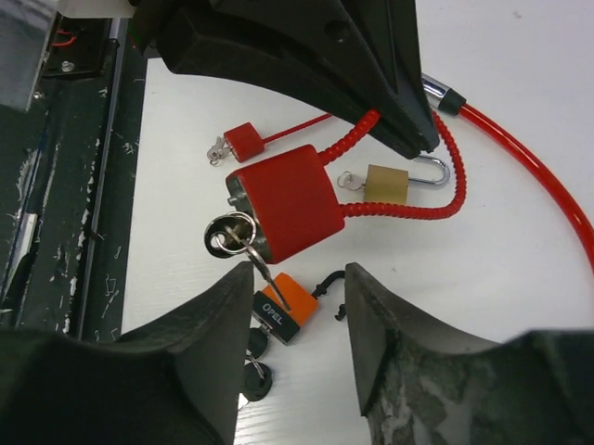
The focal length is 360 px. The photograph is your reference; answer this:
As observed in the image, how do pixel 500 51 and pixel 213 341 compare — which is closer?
pixel 213 341

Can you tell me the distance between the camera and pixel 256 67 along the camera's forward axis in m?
0.129

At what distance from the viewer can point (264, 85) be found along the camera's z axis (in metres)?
0.140

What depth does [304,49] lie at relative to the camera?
0.430 ft

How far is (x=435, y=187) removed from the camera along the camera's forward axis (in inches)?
14.29

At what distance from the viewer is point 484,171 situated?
0.371 meters

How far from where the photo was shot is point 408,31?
0.518 ft

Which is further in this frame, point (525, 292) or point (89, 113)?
point (89, 113)

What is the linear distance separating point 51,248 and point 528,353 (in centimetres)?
39.0

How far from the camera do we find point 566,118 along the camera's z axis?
1.331 feet

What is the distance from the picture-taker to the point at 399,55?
0.157 meters

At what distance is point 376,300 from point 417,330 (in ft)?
0.071

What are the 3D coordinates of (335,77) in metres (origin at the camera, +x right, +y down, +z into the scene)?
(0.014, -0.058, 0.140)

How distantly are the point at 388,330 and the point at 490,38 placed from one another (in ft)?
1.715

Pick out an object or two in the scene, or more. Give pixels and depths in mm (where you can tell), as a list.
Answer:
- orange padlock [290, 301]
- brass padlock [390, 184]: 347 mm
- ring [237, 239]
- small red padlock [243, 141]: 366 mm

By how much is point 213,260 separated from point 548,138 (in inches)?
14.81

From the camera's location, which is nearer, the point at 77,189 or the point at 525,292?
the point at 525,292

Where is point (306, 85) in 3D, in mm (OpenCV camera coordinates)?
(2, -55, 141)
